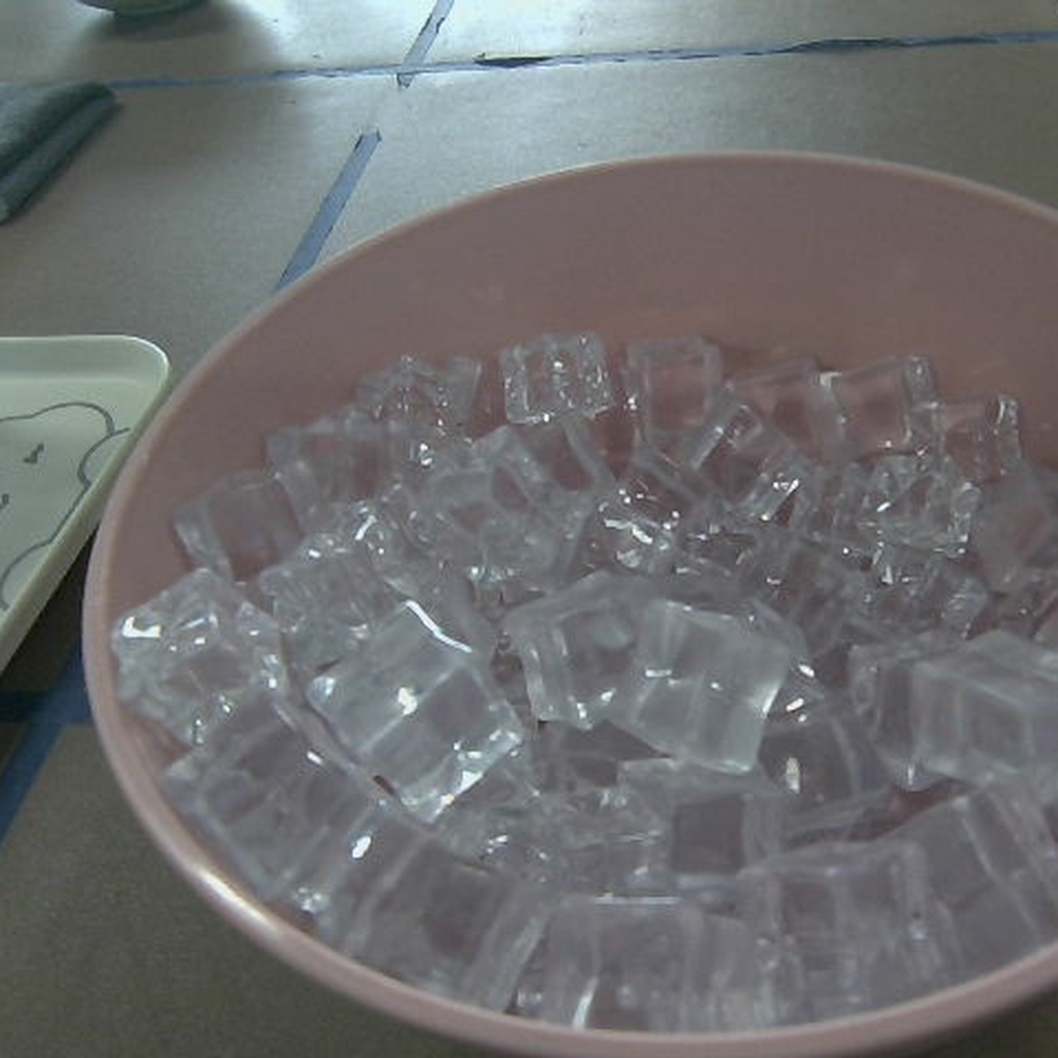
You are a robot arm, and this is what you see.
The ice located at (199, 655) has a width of 27 millimetres.
